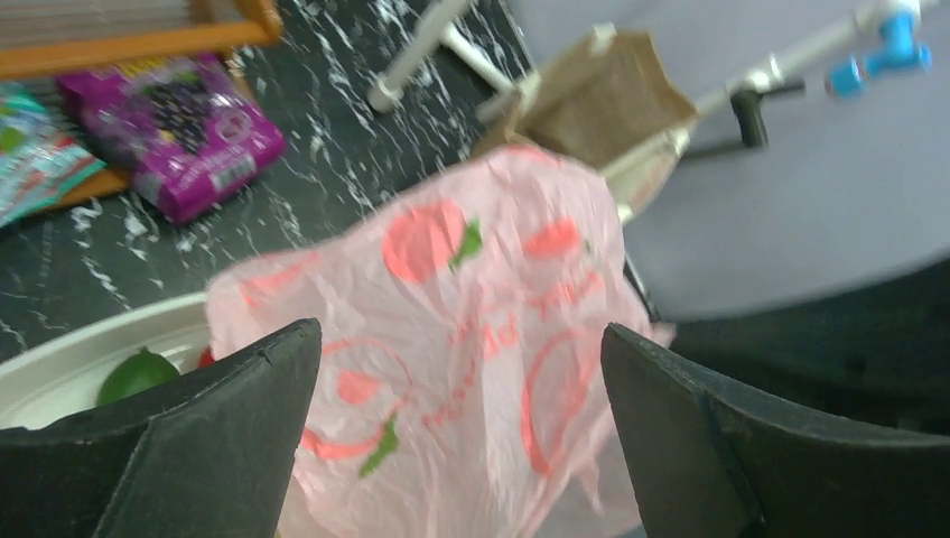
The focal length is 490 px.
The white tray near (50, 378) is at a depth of 40.0 centimetres.
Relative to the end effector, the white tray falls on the left.
